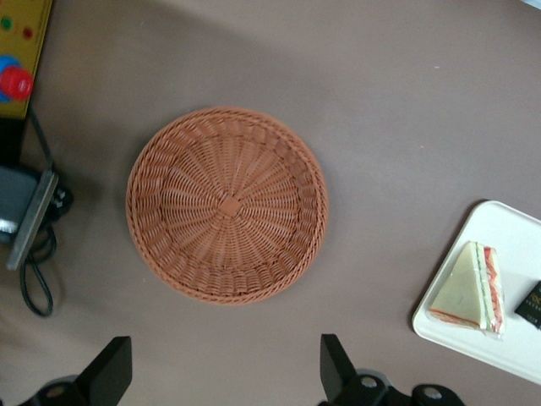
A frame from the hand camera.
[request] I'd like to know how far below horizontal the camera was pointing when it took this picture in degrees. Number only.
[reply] 79
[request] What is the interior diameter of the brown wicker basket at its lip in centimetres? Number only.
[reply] 27.4
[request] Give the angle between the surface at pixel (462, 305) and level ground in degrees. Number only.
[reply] 84
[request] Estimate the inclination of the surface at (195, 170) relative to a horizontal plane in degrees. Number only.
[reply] 1
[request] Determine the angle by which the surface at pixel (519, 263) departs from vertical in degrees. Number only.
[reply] 90
